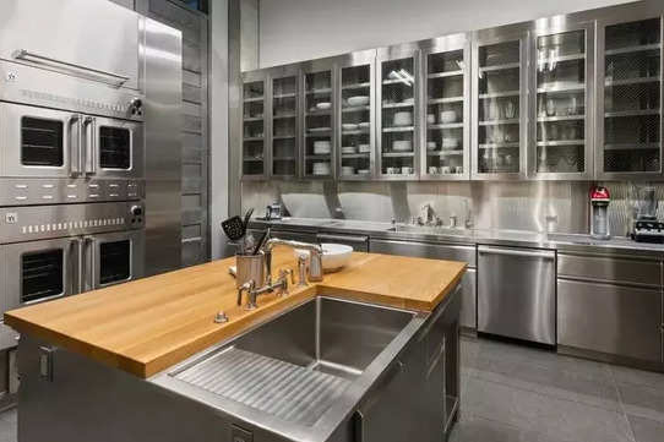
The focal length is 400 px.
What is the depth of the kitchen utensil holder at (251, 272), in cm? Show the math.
Edges: (256, 254), (256, 288)
True span ≈ 12.3 cm
Span in the image = 288 - 254 = 34 px
Distance from the camera = focal length · true span / span in the image = 400 · 12.3 / 34 = 144.7 cm
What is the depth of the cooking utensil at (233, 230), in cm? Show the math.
Edges: (227, 217), (239, 240)
True span ≈ 9.9 cm
Span in the image = √((239 - 227)² + (240 - 217)²) = 26 px
Distance from the camera = focal length · true span / span in the image = 400 · 9.9 / 26 = 152.3 cm
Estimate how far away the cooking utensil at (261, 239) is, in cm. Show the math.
Edges: (270, 228), (253, 254)
True span ≈ 11.8 cm
Span in the image = √((270 - 253)² + (254 - 228)²) = 31 px
Distance from the camera = focal length · true span / span in the image = 400 · 11.8 / 31 = 152.3 cm
